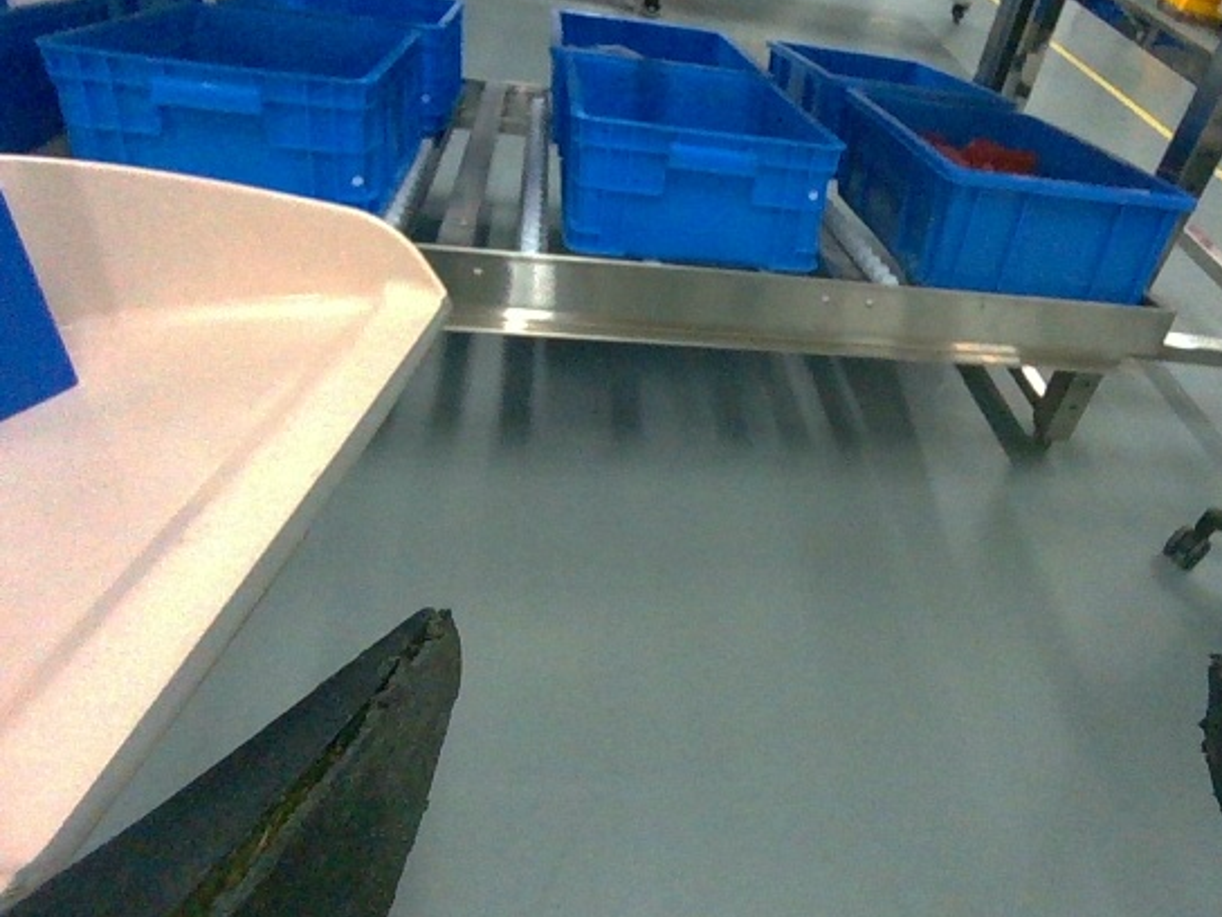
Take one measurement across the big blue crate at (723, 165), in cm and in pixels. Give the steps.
Physical size ≈ 32.7 cm
Endpoints: (570, 152), (829, 175)
Size in the image = √((829 - 570)² + (175 - 152)²) = 260 px
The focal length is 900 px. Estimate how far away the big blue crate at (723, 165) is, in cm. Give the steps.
Distance = focal length · physical size / size in the image = 900 · 32.7 / 260 = 113.2 cm
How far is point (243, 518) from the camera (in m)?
0.206
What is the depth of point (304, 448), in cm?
23.0
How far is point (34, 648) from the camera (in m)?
0.183
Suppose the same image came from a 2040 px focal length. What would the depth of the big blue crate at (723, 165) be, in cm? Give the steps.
Distance = focal length · physical size / size in the image = 2040 · 32.7 / 260 = 256.6 cm
